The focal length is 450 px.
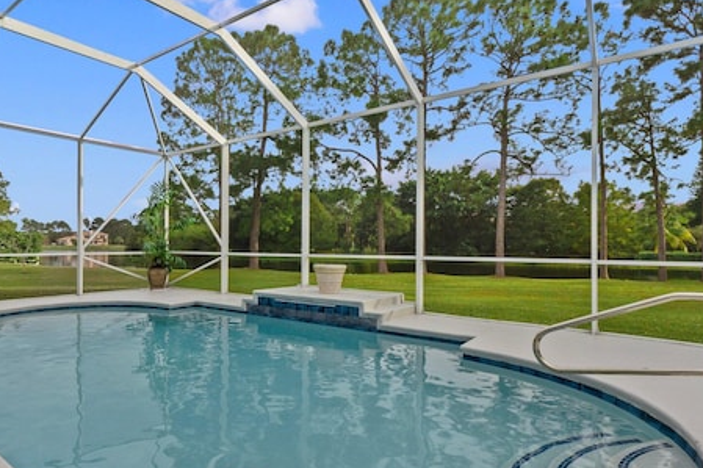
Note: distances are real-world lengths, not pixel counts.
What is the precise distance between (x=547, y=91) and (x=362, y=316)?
1059 cm

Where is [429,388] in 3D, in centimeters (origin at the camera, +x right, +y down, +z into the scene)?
(69, 140, 412)

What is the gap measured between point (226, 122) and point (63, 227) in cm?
562

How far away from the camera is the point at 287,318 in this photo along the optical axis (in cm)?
744

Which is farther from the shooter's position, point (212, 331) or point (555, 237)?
point (555, 237)

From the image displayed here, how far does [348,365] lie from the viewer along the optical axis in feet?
16.0

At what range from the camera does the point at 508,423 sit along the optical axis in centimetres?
339

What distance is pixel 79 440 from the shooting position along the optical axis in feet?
9.38

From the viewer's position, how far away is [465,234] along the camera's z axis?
1504 cm

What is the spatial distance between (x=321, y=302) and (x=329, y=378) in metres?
2.76

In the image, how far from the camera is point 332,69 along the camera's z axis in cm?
1410

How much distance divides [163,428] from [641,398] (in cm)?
344

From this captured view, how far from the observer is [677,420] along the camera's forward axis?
297 centimetres

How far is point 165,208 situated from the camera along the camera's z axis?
10209 millimetres

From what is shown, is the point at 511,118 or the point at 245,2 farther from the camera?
the point at 511,118

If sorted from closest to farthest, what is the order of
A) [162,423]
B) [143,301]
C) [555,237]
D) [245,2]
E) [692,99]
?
[162,423] → [245,2] → [143,301] → [692,99] → [555,237]

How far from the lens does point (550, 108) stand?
14.0m

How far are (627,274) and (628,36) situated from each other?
671cm

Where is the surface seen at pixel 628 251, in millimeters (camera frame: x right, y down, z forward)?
(7957, 509, 13737)

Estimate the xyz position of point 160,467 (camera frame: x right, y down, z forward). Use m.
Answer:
(-1.13, 1.38, 2.58)

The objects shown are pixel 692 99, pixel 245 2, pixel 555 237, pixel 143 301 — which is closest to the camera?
pixel 245 2

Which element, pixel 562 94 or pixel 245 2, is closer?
pixel 245 2

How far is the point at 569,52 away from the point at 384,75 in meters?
5.25
